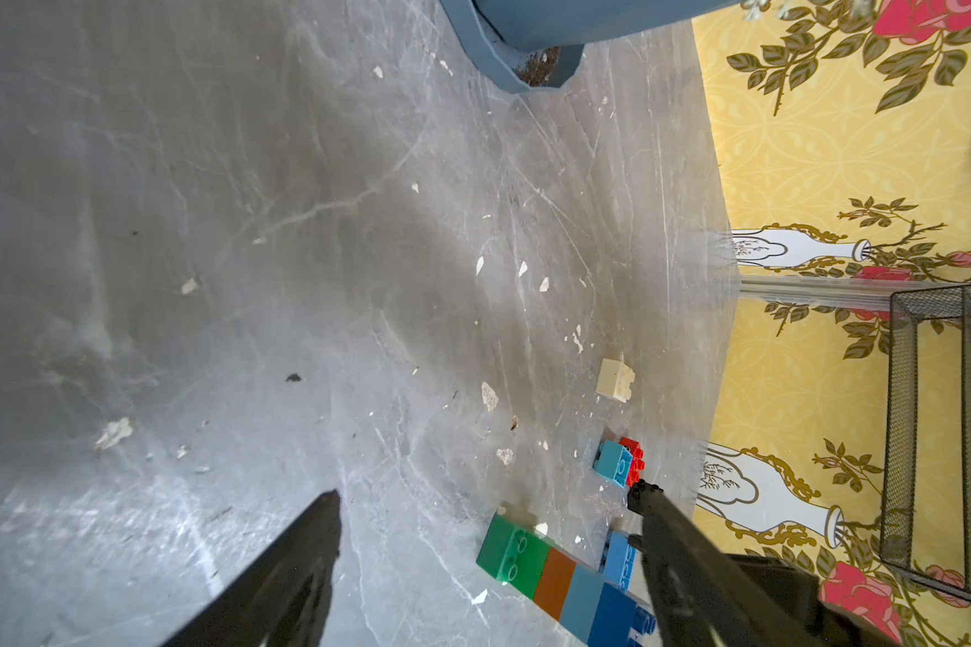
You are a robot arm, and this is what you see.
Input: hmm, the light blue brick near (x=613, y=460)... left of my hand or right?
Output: right
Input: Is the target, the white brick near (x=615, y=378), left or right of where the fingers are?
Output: right
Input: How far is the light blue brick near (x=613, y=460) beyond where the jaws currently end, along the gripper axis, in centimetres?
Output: 19.3
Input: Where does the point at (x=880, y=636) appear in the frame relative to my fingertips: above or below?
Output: below
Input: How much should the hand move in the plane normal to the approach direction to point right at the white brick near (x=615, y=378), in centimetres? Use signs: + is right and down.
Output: [12.1, 12.7]
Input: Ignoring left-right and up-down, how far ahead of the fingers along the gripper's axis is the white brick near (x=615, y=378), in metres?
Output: 0.219
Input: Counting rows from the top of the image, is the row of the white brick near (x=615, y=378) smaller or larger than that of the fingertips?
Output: smaller
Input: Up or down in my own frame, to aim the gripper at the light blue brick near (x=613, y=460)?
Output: down
